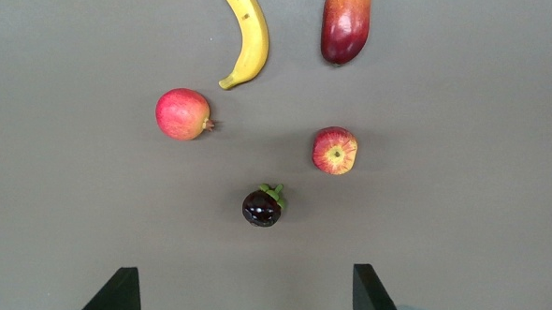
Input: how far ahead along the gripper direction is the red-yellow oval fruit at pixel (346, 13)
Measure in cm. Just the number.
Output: 32.4
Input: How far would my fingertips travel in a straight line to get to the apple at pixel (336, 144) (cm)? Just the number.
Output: 36.5
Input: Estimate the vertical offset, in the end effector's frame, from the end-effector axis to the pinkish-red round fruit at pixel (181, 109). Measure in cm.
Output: 7.1 up
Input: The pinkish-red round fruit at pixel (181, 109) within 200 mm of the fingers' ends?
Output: nope
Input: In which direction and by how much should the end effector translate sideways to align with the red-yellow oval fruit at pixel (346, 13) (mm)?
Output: 107 to the right
